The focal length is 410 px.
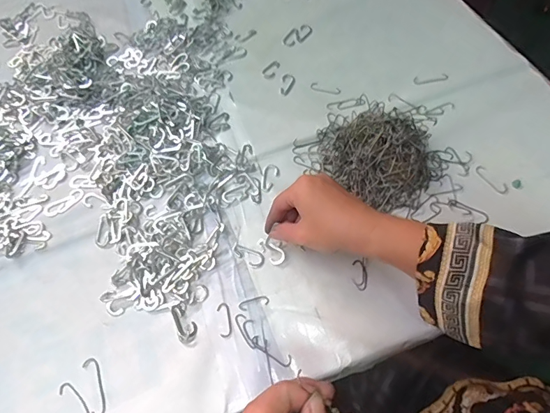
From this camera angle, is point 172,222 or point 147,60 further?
point 147,60

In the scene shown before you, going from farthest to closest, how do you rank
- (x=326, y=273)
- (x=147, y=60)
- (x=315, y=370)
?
(x=147, y=60), (x=326, y=273), (x=315, y=370)

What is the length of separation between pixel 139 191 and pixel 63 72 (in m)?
0.217

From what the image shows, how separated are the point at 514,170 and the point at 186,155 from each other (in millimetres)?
389

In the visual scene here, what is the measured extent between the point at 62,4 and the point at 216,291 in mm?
598

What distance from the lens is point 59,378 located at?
39.7 centimetres

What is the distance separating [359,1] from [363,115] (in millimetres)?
266

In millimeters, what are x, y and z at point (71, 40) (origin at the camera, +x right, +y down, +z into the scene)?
(-292, -239, 591)

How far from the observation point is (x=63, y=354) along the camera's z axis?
16.07 inches

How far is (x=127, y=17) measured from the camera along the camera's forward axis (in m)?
0.671

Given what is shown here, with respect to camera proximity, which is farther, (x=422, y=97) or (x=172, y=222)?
(x=422, y=97)

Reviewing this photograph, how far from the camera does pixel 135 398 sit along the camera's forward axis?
38.5 centimetres

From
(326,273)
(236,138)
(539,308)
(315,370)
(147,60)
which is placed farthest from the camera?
(147,60)

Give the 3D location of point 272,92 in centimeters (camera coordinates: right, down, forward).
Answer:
(-0.3, -15.7, 56.8)

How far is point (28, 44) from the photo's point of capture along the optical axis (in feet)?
2.151

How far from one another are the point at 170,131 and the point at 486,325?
15.83 inches

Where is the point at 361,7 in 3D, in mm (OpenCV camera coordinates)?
(135, -313, 647)

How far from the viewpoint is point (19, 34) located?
26.38 inches

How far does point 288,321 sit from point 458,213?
22.1 centimetres

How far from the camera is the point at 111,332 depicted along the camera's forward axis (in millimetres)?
415

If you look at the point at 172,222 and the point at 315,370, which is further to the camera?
the point at 172,222

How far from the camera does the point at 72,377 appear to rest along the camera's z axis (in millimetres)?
396

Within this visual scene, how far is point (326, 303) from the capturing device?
41.4cm
